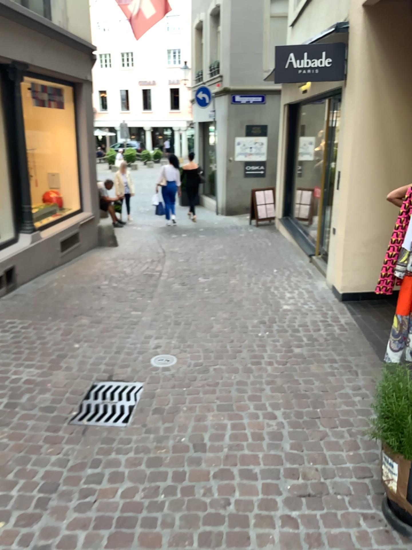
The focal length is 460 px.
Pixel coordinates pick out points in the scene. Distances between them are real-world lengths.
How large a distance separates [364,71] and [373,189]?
1.12 metres

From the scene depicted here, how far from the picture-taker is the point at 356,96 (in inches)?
175

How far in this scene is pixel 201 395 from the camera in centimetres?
310

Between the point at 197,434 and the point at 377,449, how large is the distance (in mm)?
983

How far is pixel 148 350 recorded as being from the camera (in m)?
3.83

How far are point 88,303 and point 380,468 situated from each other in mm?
3523

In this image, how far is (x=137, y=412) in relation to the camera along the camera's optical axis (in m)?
2.93

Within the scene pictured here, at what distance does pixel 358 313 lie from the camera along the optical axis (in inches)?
181

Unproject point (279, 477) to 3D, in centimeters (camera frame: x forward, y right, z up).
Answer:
(229, 36, -103)

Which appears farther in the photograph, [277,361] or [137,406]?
[277,361]

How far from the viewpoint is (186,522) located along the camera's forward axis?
2.01 metres

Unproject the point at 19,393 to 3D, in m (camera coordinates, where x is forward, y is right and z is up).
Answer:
(3.12, -1.25, -0.84)

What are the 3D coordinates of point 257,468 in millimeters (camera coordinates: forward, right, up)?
(2354, 266, -1012)

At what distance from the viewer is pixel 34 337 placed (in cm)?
402

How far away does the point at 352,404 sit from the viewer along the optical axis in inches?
116

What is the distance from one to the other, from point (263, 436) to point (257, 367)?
88 centimetres

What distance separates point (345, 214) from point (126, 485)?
11.3 feet

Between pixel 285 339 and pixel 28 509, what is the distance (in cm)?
245

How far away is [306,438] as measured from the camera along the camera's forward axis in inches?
102
